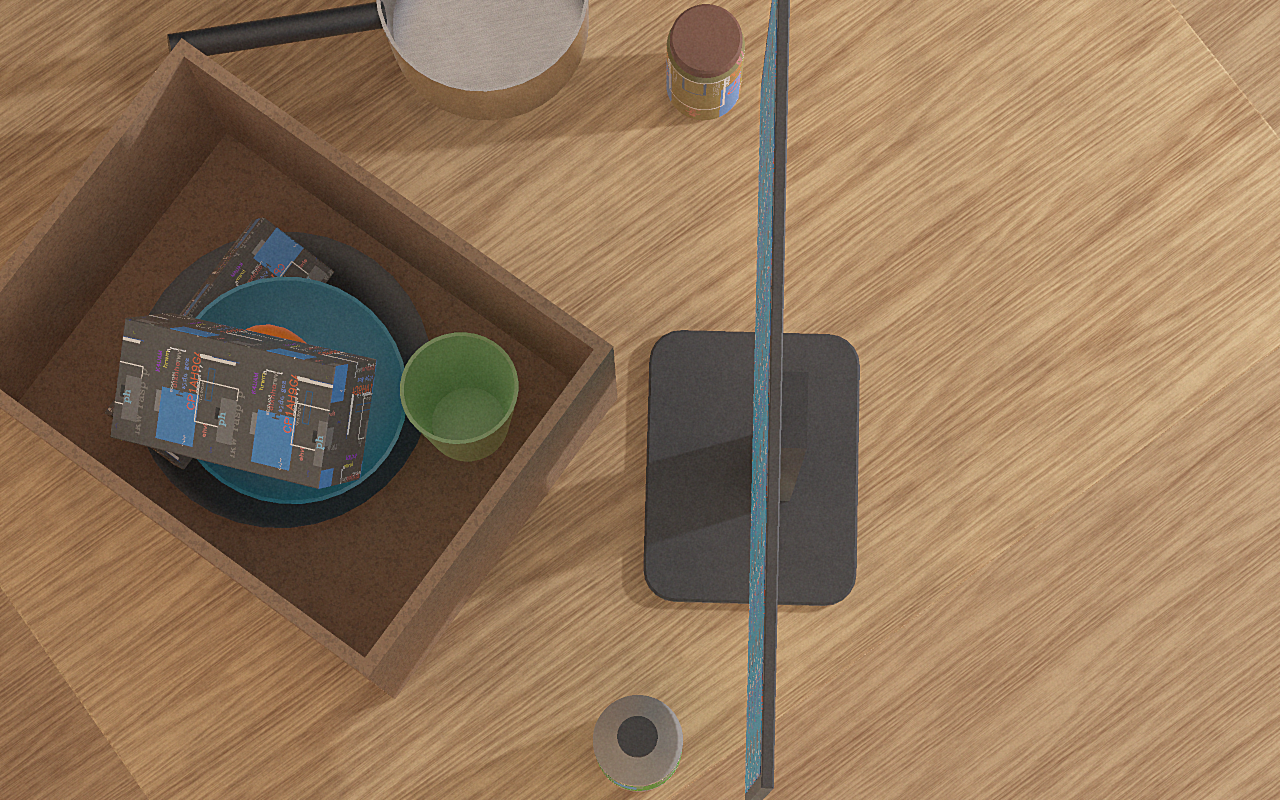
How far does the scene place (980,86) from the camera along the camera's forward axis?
2.39 meters

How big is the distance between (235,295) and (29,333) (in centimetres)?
16.8

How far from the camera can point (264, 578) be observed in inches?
91.25

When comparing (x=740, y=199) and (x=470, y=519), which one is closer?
(x=470, y=519)

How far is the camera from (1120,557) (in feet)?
9.86

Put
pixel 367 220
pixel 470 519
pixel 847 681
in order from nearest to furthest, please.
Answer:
pixel 470 519, pixel 367 220, pixel 847 681

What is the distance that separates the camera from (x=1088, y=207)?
236.9 cm

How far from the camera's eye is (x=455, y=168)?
2.38 meters

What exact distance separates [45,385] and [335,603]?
29.6cm

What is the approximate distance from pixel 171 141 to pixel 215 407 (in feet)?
0.89

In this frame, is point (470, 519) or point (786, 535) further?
point (786, 535)

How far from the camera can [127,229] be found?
2.31 metres

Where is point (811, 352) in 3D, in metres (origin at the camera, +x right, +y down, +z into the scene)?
(0.138, -0.038, 2.340)

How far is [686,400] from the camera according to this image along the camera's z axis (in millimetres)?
2334

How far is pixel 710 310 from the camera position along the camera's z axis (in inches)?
92.77

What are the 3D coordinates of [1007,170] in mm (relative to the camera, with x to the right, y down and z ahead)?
(301, -188, 2375)

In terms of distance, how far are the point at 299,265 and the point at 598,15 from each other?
13.44 inches
